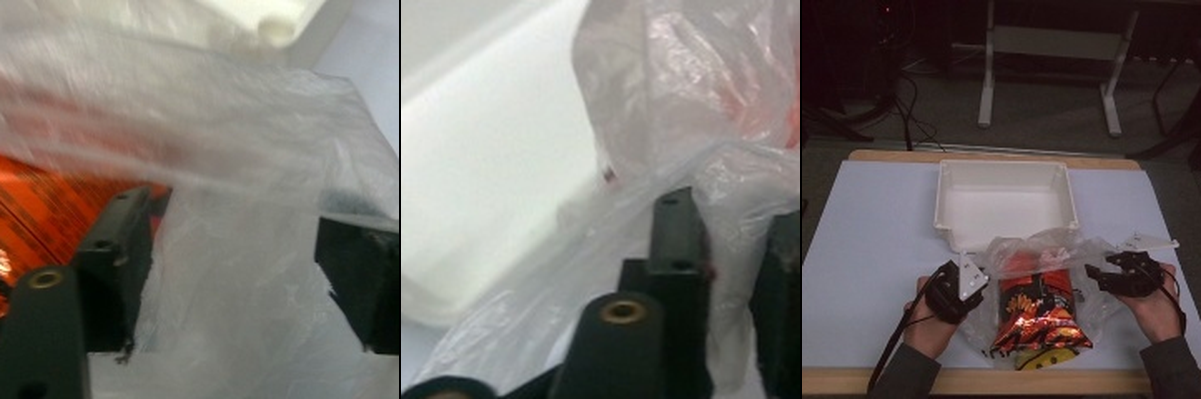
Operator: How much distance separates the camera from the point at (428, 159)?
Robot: ~30.2 cm
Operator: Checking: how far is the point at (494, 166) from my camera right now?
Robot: ~28.2 cm
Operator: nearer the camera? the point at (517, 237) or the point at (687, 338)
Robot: the point at (687, 338)
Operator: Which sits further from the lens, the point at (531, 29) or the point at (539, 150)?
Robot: the point at (531, 29)
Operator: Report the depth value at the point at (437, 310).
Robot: ~21.5 cm
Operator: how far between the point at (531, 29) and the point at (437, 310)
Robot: ~21.0 cm
